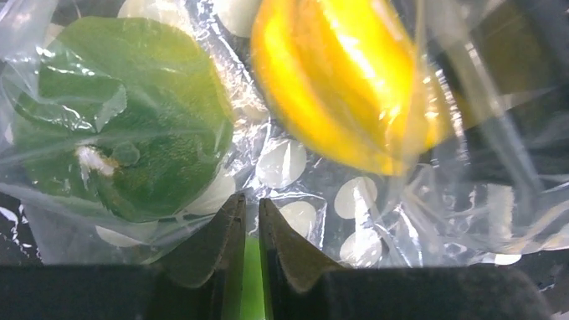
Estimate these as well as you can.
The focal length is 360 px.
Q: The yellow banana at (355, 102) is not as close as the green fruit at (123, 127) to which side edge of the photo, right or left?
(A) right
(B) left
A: B
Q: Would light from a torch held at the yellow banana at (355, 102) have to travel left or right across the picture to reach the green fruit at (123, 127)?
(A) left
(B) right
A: A
